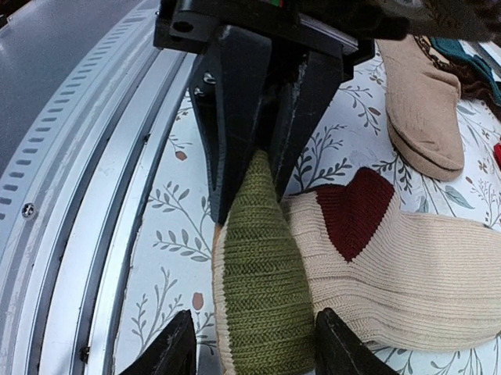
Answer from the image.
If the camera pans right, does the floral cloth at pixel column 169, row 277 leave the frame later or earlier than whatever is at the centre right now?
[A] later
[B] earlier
[B]

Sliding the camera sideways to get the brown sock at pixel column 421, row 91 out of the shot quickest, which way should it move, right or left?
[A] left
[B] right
[A]

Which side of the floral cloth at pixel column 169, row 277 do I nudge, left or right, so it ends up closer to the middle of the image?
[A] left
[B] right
[A]

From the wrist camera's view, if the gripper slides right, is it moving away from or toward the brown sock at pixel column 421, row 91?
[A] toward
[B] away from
[A]

